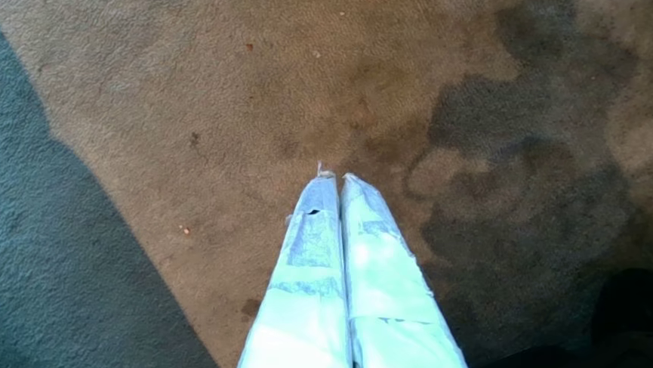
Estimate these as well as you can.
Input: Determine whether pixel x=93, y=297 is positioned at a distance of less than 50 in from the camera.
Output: yes
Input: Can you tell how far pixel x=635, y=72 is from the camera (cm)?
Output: 50.1 cm
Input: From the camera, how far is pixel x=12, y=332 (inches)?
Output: 20.9 in
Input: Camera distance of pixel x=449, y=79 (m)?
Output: 0.497 m
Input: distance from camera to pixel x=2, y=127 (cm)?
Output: 49.1 cm
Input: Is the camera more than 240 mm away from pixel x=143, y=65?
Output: yes
